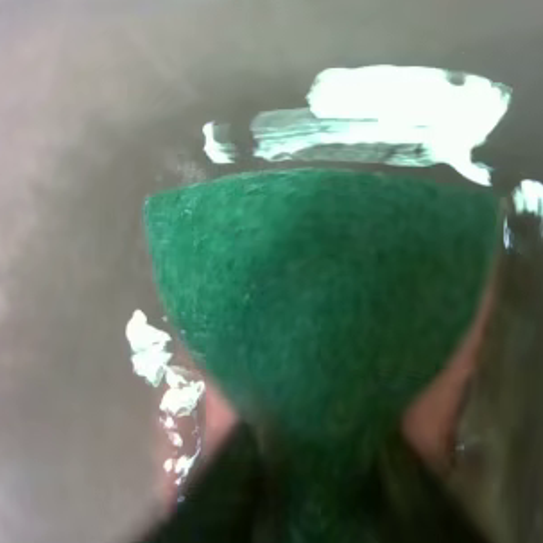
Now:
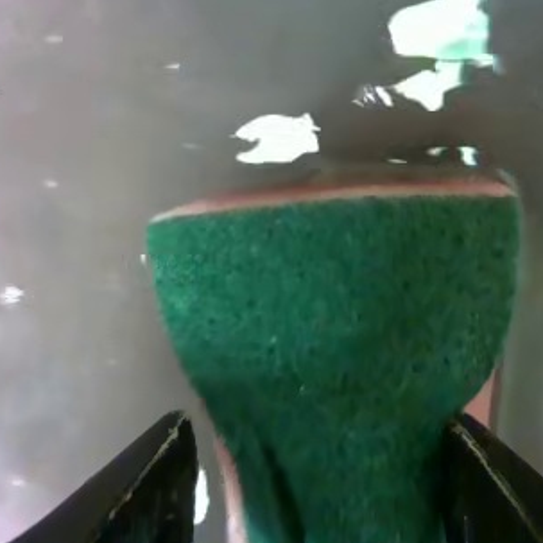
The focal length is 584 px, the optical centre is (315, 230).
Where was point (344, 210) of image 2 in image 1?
moved
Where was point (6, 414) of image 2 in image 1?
out of view
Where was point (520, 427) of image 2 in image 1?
out of view
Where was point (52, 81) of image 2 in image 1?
[67, 405]
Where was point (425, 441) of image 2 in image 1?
moved
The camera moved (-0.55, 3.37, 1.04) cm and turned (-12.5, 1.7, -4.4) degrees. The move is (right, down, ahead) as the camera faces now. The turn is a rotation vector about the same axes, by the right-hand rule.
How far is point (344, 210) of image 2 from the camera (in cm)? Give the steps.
In image 1: it moved, so can't triangulate
Estimated depth ≈ 7.7 cm
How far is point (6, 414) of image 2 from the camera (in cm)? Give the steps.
In image 1: out of view, so can't triangulate
Estimated depth ≈ 12.1 cm
